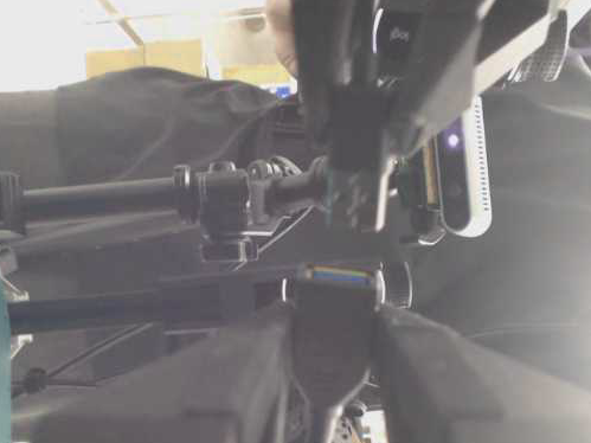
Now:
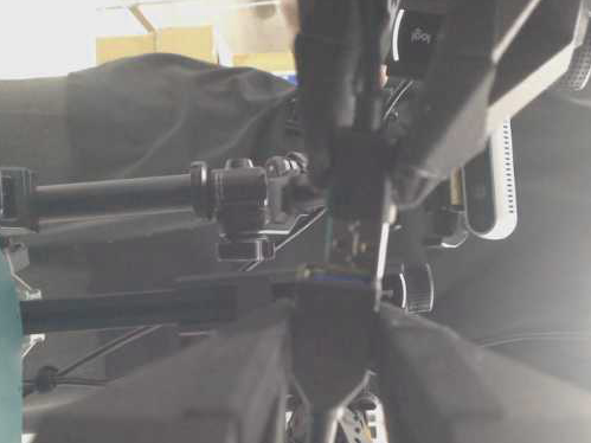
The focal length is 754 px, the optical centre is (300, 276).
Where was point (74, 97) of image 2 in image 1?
[62, 108]
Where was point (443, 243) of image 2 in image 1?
[420, 240]
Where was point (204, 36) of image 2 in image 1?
[193, 49]
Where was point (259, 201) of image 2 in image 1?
[242, 203]
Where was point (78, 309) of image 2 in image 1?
[65, 310]
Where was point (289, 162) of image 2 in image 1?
[271, 166]
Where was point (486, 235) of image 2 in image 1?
[461, 232]
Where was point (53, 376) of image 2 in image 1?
[43, 377]
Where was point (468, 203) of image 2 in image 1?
[444, 201]
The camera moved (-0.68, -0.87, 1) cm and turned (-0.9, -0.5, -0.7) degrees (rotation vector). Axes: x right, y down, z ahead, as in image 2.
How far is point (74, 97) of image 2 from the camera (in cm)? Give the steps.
Same point in image 1: (62, 108)
Lens distortion: small
With the camera's turn undone = (62, 108) rotated by (0.9, 0.5, 0.7) degrees = (71, 93)
Parallax in y = 93 − 97 = -4 px, too small to triangulate
Depth by eye ≈ 99.0 cm
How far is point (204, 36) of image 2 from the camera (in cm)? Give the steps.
Same point in image 1: (193, 49)
Lens distortion: small
With the camera's turn undone = (193, 49) rotated by (0.9, 0.5, 0.7) degrees = (202, 35)
Parallax in x = 202 − 204 = -2 px, too small to triangulate
Depth by eye ≈ 448.3 cm
